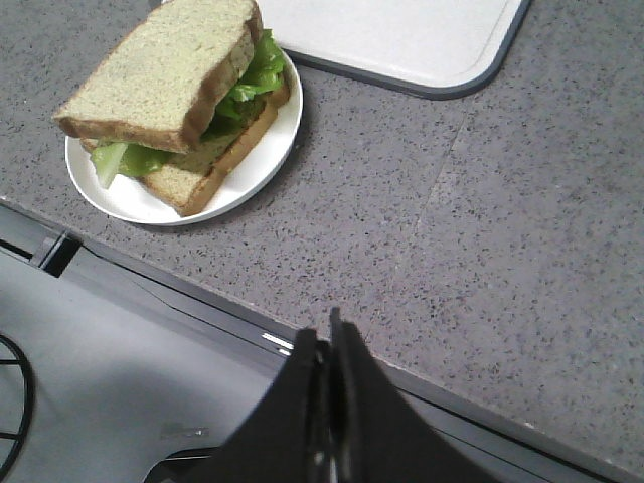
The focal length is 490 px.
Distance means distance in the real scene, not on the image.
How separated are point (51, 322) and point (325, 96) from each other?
47.85 inches

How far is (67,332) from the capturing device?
1293mm

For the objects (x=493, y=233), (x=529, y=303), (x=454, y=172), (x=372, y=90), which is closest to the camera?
(x=529, y=303)

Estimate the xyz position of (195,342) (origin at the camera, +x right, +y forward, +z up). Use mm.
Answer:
(-304, 1225, -278)

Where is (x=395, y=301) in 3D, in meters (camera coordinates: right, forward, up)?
(0.047, 0.305, -0.044)

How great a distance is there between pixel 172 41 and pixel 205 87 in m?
0.064

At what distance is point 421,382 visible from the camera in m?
0.289

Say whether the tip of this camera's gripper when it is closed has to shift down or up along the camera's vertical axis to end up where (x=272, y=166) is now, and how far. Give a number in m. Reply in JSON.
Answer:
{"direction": "up", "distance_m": 0.076}

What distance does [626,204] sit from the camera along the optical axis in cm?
30.9

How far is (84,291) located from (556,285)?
4.271 ft

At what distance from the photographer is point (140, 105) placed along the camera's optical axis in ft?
1.043

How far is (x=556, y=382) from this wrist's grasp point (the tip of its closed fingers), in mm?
205

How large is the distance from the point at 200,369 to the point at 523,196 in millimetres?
1026

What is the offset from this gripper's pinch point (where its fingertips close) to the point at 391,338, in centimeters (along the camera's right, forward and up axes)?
(4.0, 17.9, -3.3)

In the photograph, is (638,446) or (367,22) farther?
(367,22)

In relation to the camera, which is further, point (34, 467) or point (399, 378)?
point (34, 467)

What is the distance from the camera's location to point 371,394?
82mm

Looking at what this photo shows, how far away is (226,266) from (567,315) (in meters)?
0.211

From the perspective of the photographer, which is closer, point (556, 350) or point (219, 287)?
point (556, 350)

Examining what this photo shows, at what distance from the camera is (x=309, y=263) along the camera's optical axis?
0.325 metres

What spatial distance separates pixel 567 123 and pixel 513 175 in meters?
0.056

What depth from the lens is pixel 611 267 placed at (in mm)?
293

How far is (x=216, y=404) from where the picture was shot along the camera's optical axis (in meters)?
1.146

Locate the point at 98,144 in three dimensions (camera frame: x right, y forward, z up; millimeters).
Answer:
(-159, 360, 62)

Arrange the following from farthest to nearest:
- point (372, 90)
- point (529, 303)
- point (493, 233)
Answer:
point (372, 90) → point (493, 233) → point (529, 303)

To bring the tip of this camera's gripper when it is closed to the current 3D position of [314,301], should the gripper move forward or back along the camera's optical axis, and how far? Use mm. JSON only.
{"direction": "forward", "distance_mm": 197}

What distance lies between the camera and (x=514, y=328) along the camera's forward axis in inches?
11.28
